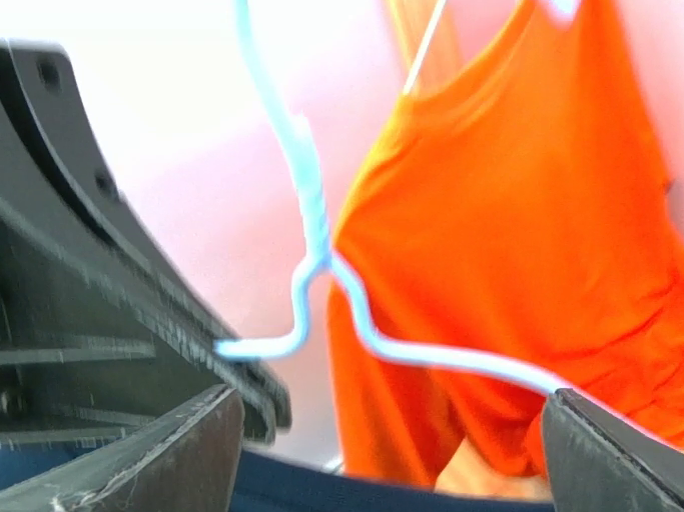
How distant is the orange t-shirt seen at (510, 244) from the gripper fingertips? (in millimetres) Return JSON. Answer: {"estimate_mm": 371}
